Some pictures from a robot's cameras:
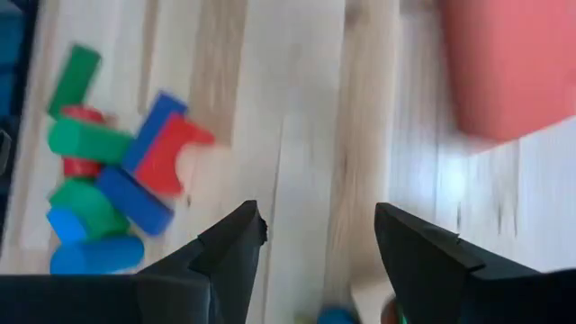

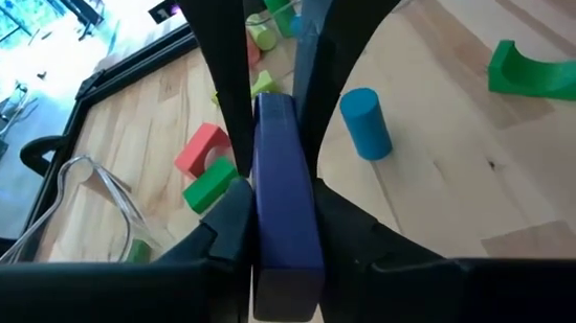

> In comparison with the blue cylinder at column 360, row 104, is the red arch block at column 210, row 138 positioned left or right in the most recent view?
left
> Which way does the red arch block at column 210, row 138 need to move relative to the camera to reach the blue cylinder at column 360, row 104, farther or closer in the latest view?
closer
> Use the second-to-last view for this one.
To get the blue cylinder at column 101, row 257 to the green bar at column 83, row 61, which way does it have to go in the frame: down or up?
up
